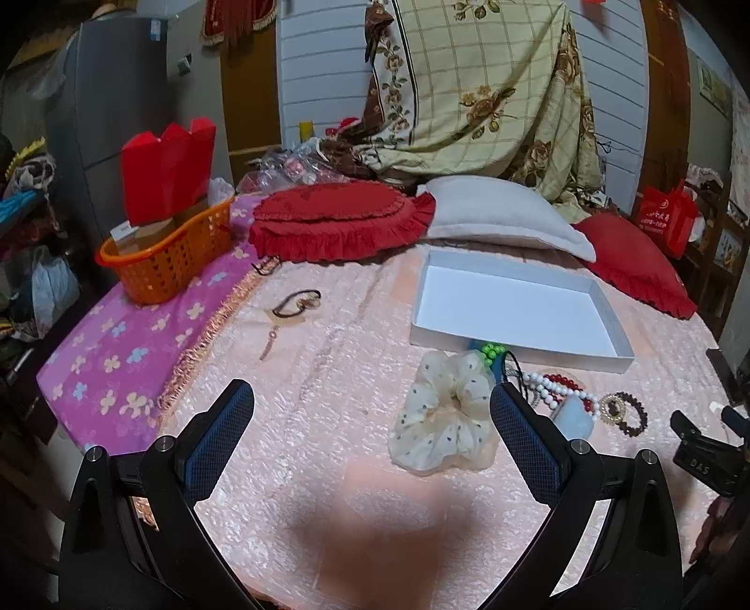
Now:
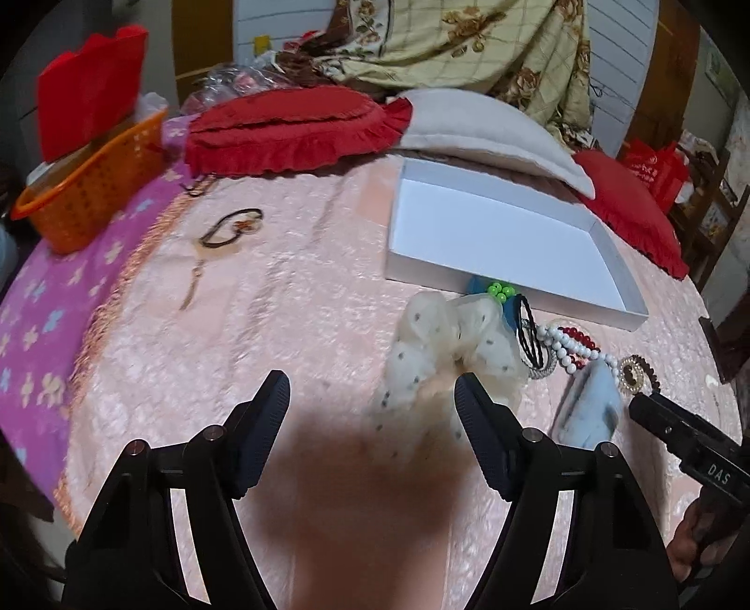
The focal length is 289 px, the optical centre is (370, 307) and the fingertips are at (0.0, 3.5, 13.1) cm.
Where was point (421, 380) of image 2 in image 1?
[428, 407]
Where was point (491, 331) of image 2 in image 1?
[475, 374]
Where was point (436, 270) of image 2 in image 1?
[447, 338]
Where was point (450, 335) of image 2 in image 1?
[448, 379]
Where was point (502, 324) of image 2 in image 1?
[484, 369]
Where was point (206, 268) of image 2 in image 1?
[278, 332]
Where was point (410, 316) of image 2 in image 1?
[422, 366]
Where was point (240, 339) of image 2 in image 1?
[306, 381]
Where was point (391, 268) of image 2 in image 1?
[414, 337]
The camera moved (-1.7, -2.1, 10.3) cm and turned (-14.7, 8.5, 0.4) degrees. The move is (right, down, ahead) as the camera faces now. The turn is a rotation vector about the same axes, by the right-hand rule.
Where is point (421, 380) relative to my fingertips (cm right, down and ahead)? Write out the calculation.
Same point in image 1: (428, 407)
Lens distortion: too large to triangulate
Depth ~ 17.6 cm
Right of the camera ~ 3.2 cm
Down from the camera ~ 4.6 cm
Offset = (right, down, depth) - fingertips = (3.2, 4.6, 17.6) - (0.0, 3.5, 13.1) = (3.2, 1.1, 4.5) cm
Between the fingers? no
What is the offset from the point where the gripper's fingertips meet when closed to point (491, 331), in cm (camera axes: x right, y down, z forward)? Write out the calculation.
Same point in image 1: (475, 374)
Lens distortion: small
With the camera's turn undone = (475, 374) rotated by (14.7, -8.5, -0.4) degrees = (427, 297)
Disparity in x = 427 - 491 = -64 px
Pixels from centre = 427 - 370 = 57 px
Depth = (focal length * move right - pixels from centre * move ahead) / disparity = (289 * (-1.7) - 57 * 10.3) / (-64) = (-491.3 - 587.1) / (-64) = -1078.4 / (-64) = 16.9 cm
Right of the camera ~ 7.5 cm
Down from the camera ~ 1.6 cm
Offset = (right, down, depth) - fingertips = (7.5, 1.6, 16.9) - (0.0, 3.5, 13.1) = (7.5, -1.9, 3.8) cm
Between the fingers? no
